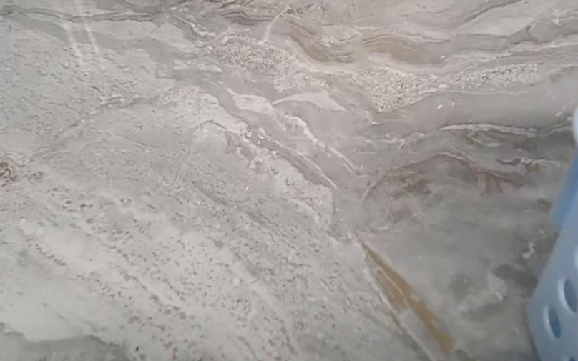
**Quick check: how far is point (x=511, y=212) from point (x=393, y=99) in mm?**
79 mm

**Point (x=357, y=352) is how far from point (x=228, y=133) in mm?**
119 mm

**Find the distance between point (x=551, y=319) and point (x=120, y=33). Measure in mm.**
276 mm

